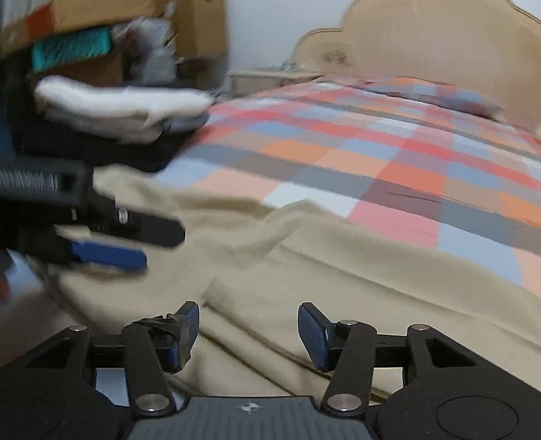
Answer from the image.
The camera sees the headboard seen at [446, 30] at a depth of 127.4cm.
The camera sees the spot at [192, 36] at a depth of 159.9cm.
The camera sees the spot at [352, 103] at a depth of 101.2cm.
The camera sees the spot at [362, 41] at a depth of 153.3cm.
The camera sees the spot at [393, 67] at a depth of 151.7cm.
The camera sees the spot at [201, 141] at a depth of 58.4cm.
